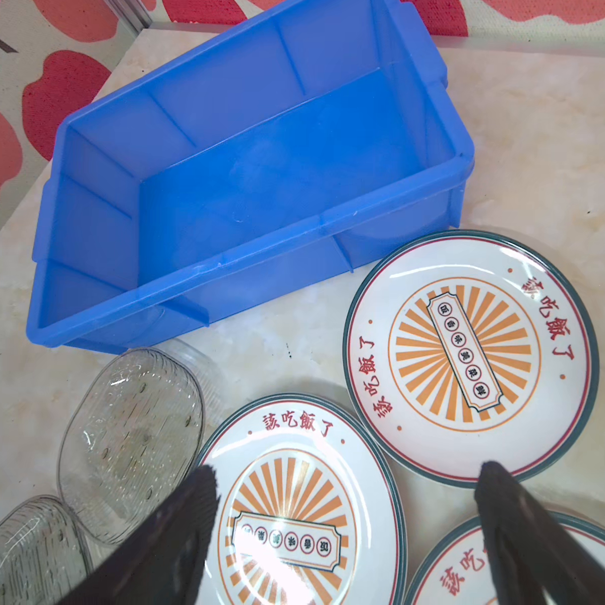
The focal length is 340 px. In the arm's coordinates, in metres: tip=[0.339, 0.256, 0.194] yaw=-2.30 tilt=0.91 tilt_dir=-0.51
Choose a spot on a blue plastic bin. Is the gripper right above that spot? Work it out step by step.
Blue plastic bin: pixel (282, 156)
Spot straight below the gripper: (405, 458)
Gap right in the picture ~ -0.116 m
Gap up in the picture ~ 0.288 m
Picture right, in the arm's axes = (cos(yaw), sin(yaw)) = (cos(-2.30), sin(-2.30)) = (-0.666, -0.746)
Picture up, in the arm's axes = (-sin(yaw), cos(yaw)) = (0.746, -0.666)
Move = gap right * picture right + gap up * picture up = -0.116 * (-0.666, -0.746) + 0.288 * (0.746, -0.666) = (0.292, -0.105) m
New position = tip + move = (0.339, 0.256) + (0.292, -0.105) = (0.631, 0.151) m
Length of the move = sqrt(0.292**2 + (-0.105)**2) = 0.310 m
Lined up (within 0.02 m)? 0.310 >= 0.02, so no
